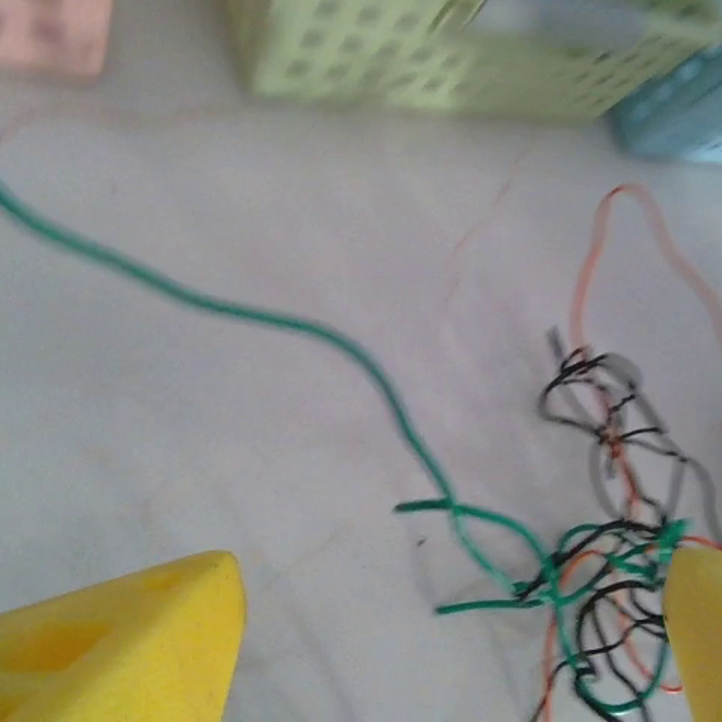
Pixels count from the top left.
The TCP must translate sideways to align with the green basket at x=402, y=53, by 1.8 cm left.
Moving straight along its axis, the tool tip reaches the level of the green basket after 17.5 cm.
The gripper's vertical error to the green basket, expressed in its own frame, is 8.0 cm up.
